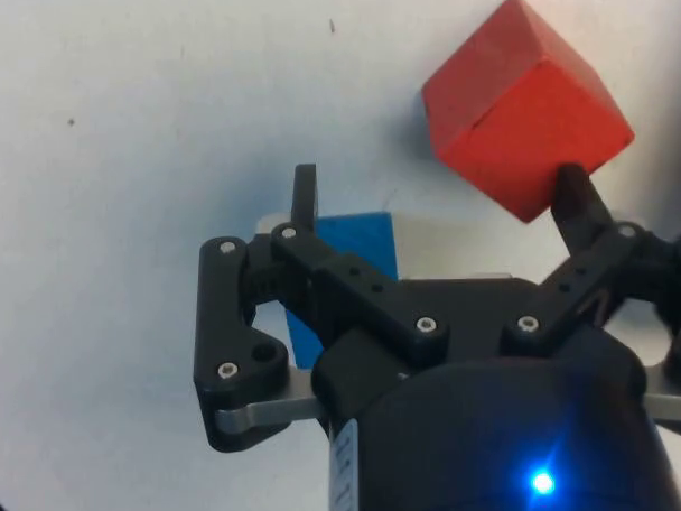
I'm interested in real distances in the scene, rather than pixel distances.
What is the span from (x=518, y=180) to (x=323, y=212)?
10.0cm

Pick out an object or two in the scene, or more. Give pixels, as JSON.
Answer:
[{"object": "blue block", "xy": [358, 250]}]

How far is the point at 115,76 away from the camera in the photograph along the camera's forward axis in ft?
0.89

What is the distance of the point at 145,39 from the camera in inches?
10.26

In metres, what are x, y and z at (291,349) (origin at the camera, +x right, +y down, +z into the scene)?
(-0.027, 0.052, 0.376)

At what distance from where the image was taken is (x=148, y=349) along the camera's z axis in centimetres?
37.6

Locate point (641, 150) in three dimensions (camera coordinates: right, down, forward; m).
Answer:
(0.129, -0.045, 0.295)

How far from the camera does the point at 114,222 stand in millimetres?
318

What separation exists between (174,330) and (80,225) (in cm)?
7.8

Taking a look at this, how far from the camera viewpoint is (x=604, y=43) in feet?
0.86

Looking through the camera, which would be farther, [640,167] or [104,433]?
[104,433]

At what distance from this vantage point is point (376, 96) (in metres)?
0.28

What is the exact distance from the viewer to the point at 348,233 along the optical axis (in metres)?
0.31

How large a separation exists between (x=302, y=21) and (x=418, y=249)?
0.12 m

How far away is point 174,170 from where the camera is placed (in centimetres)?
29.9

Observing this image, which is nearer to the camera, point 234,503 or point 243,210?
point 243,210

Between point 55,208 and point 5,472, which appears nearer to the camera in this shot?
point 55,208

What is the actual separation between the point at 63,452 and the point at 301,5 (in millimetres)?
333
